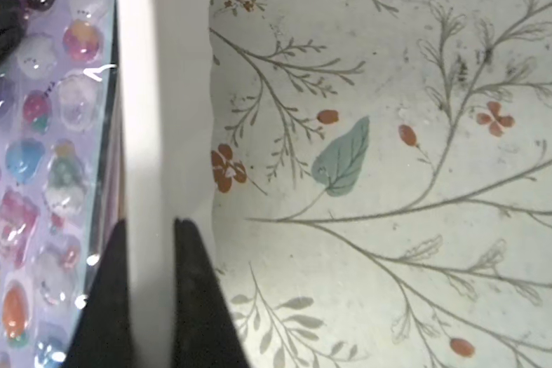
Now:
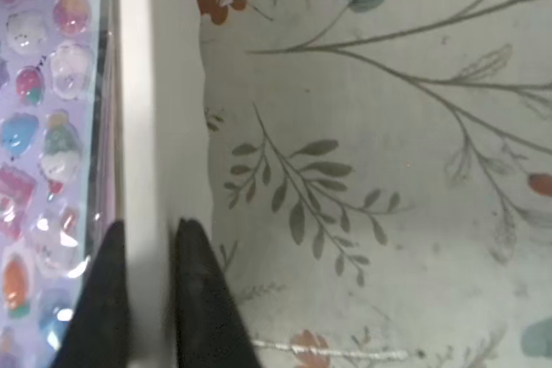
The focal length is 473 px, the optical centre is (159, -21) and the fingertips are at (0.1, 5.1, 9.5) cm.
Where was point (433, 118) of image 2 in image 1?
[385, 287]
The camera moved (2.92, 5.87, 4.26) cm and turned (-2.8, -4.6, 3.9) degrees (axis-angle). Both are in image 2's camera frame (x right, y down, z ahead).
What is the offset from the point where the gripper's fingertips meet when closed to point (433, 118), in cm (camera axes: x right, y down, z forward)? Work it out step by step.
Match in image 1: (385, 287)
Lens distortion: small, but non-square pixels can throw off triangulation
Depth by eye ≈ 13.9 cm
Right of the camera ≈ 8.1 cm
Down from the camera ≈ 3.8 cm
From the fingertips = (right, down, depth) − fingertips = (8.1, 3.8, 13.9) − (0.1, 5.1, 9.5) = (8.0, -1.3, 4.4) cm
Between the fingers? no
